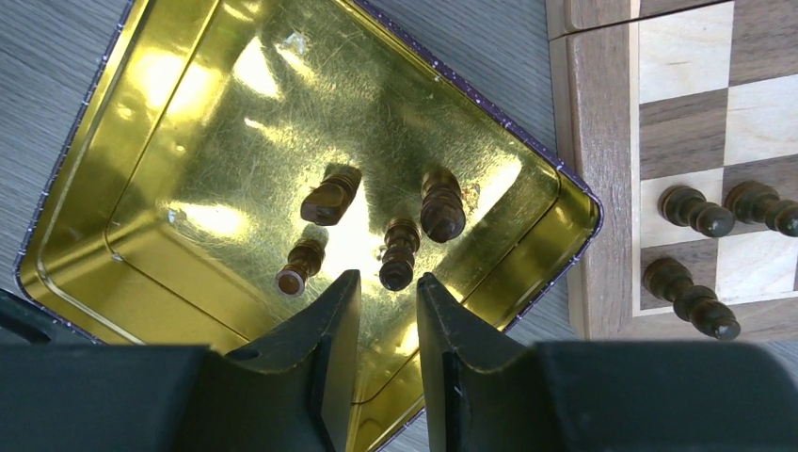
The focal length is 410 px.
Input: The chessboard located at [677, 82], left of the hand or right of it?
Output: Right
Input: Is the gold tray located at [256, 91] within a radius of 6 cm around the gripper fingertips? Answer yes or no.
Output: No
Input: Suppose you drive the end effector forward by 8 cm. Would you still come up short of the chessboard located at [677, 82]? Answer yes or no.
Output: No
